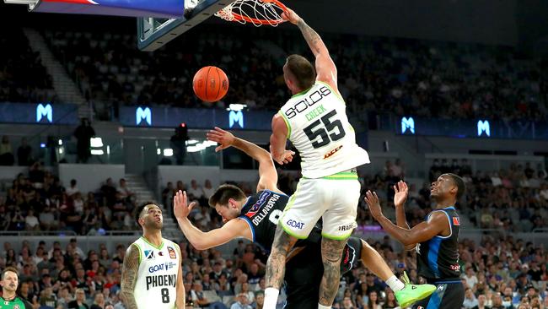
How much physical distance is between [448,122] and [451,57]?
6136 mm

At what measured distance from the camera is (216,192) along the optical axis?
8.12 m

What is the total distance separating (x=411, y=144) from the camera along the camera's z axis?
29.8m

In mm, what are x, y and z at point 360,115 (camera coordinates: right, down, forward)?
(3037, -1378, 29281)

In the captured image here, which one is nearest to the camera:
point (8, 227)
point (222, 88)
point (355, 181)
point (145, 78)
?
point (355, 181)

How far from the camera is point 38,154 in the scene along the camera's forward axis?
77.1ft

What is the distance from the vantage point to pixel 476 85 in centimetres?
3456

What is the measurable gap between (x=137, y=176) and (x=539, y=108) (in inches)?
704

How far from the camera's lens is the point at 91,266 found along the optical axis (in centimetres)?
1767

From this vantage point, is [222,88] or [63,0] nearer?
[63,0]

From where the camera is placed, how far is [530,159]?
3083 cm

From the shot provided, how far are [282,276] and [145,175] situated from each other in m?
17.6

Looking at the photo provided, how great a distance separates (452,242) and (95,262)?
10.5 m

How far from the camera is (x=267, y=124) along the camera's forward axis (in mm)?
27578

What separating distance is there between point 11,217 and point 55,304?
18.0 feet

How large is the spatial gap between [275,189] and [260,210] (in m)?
0.59

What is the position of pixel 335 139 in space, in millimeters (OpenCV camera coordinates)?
(558, -133, 7504)

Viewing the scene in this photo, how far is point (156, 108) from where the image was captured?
26.4 meters

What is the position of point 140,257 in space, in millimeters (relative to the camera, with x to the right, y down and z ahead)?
(-1481, 1145, 9234)

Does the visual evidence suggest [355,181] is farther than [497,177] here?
No

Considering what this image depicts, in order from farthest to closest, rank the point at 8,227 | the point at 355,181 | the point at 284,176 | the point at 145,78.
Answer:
the point at 145,78, the point at 284,176, the point at 8,227, the point at 355,181

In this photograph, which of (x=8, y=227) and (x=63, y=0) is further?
(x=8, y=227)

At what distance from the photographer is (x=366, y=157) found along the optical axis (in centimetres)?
761
